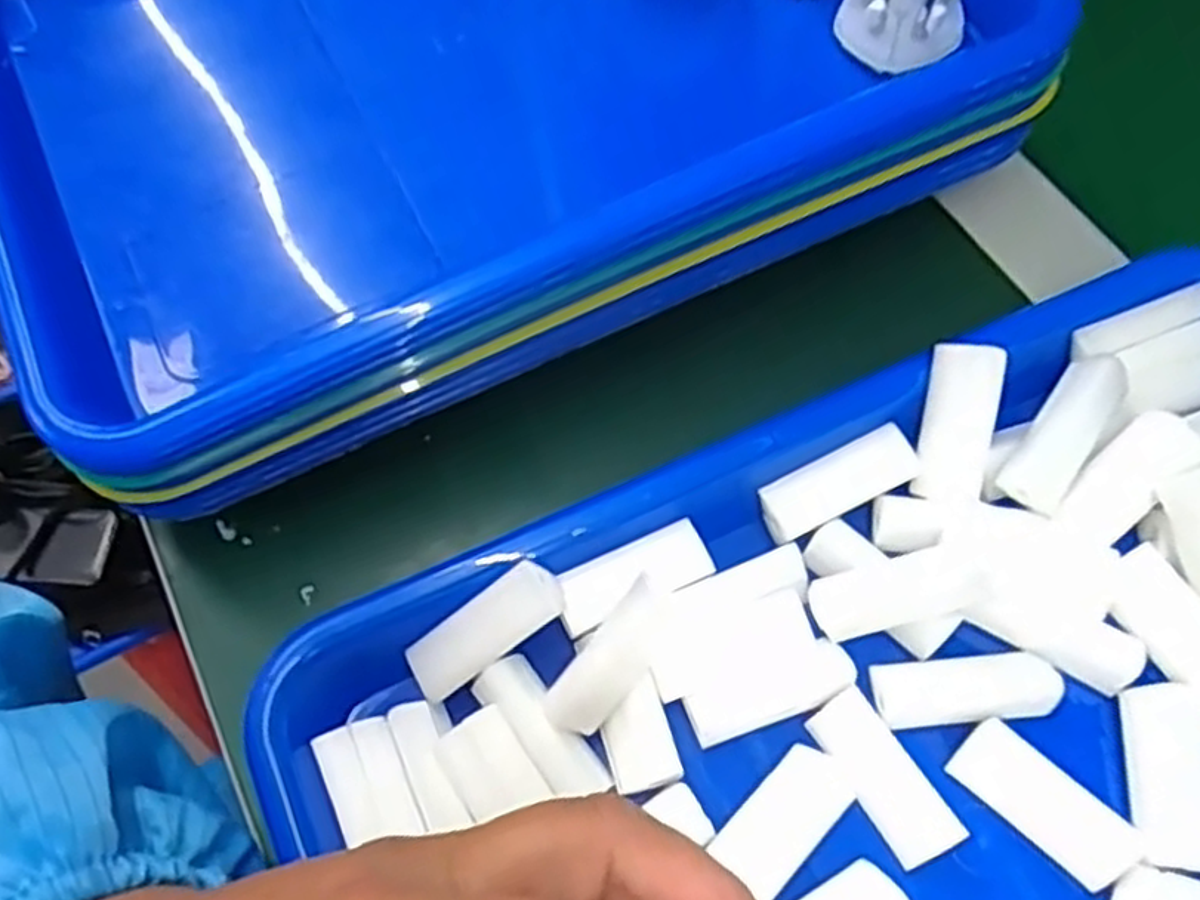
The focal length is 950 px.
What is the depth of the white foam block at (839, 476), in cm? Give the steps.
Edges: (765, 522), (912, 446)
Real size ≈ 4.9 cm
Apparent size = √((912 − 765)² + (522 − 446)²) = 165 px
Depth = focal length × real size ÷ apparent size = 950 × 4.9 ÷ 165 = 28.2 cm
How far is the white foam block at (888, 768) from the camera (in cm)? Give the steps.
Edges: (827, 703), (942, 856)
Real size ≈ 5.0 cm
Apparent size = √((942 − 827)² + (856 − 703)²) = 191 px
Depth = focal length × real size ÷ apparent size = 950 × 5.0 ÷ 191 = 24.9 cm
